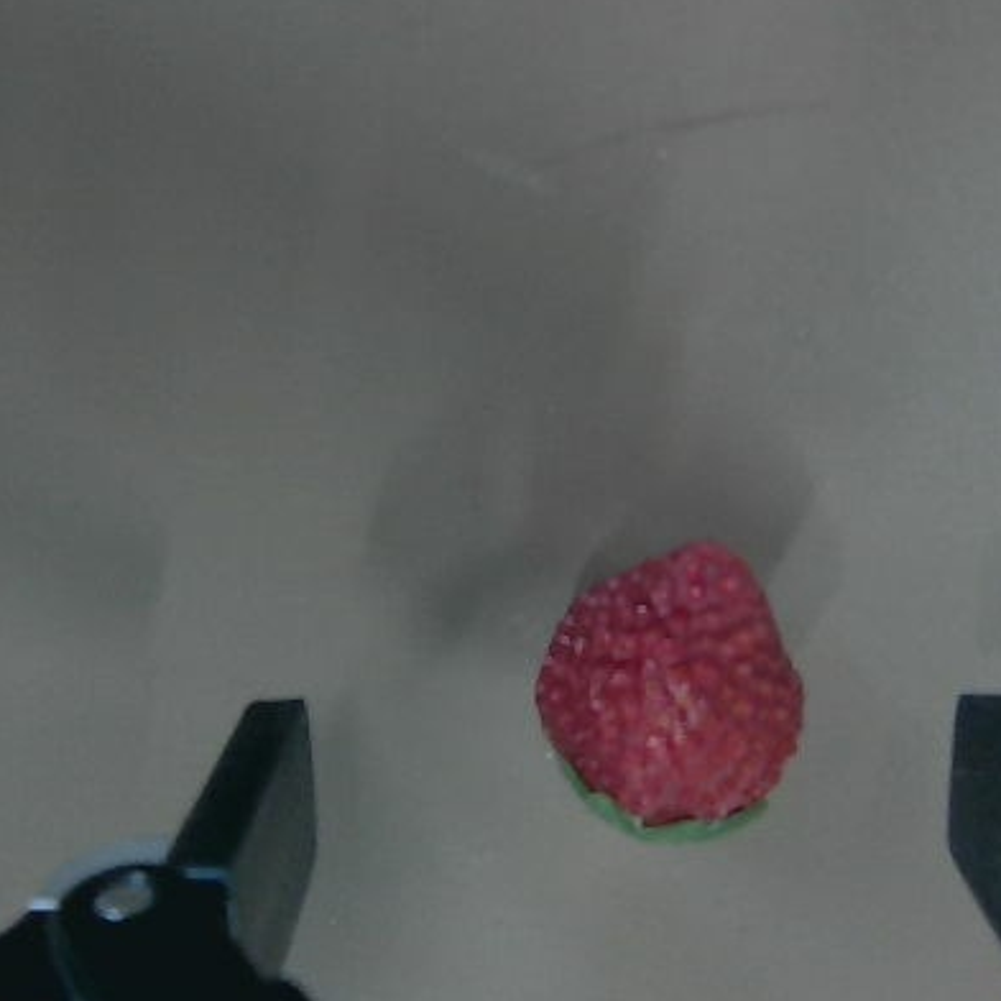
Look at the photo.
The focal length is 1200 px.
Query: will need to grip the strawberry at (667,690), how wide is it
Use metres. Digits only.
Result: 0.030
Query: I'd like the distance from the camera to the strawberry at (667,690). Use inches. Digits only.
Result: 5.5
